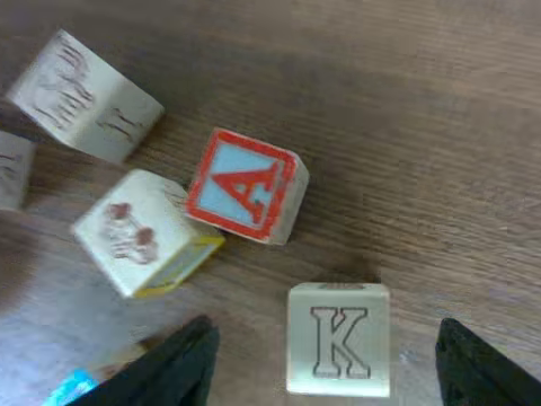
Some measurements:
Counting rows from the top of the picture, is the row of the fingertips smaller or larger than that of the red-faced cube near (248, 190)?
larger
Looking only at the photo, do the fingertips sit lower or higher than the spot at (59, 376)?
higher
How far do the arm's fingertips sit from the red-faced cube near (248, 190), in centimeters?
5.2 centimeters
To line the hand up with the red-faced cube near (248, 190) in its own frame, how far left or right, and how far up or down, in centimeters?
left: 2.5 centimeters, up: 2.5 centimeters
